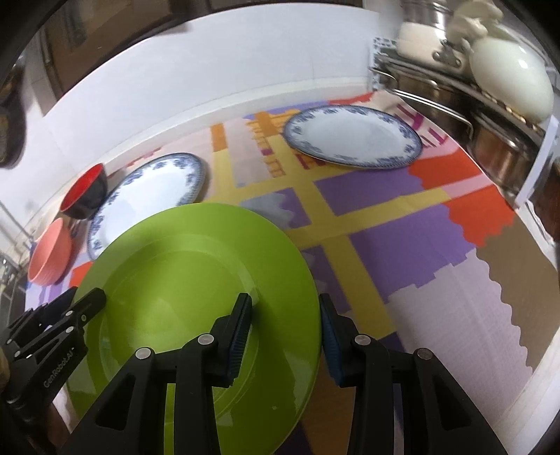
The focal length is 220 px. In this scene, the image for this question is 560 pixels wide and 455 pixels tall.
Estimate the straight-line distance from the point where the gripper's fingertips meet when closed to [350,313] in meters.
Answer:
0.05

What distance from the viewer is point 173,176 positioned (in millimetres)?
278

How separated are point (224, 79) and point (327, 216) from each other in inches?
12.90

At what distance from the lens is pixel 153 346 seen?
0.12 m

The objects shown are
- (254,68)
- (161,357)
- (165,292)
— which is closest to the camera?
(161,357)

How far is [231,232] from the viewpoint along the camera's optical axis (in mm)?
149

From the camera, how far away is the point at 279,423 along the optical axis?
0.07 metres

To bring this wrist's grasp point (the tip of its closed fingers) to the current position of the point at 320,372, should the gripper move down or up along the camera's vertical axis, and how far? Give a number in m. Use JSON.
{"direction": "down", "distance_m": 0.052}

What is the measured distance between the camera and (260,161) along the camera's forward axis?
27.2 cm

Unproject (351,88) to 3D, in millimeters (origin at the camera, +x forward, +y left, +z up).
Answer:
(364, -146, 328)

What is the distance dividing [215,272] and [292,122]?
0.27 meters

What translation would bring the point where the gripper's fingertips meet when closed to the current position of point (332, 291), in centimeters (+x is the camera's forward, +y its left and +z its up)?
(2.9, -3.6, -0.2)

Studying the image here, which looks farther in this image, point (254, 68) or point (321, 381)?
point (254, 68)

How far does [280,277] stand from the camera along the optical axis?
12.0cm

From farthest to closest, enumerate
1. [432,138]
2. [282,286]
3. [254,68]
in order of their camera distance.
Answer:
[254,68]
[432,138]
[282,286]

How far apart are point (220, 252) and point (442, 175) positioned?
0.925ft

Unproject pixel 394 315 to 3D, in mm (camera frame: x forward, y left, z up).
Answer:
(139, -83, -56)

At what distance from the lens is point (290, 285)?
0.12m

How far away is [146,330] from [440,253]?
0.838 ft

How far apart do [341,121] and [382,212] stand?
0.21 meters

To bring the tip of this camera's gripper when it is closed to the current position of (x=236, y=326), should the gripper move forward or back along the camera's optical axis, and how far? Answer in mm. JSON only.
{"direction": "back", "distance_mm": 41}

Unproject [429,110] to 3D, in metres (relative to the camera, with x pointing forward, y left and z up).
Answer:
(0.254, -0.251, 0.223)

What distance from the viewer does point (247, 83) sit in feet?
1.07

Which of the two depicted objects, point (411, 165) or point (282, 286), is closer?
point (282, 286)

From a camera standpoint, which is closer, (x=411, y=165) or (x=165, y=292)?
(x=165, y=292)

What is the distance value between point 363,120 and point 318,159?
0.481 ft

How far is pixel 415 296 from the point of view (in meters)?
0.14
